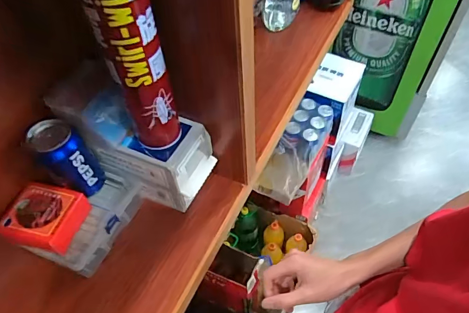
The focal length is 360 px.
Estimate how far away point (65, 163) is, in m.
0.481
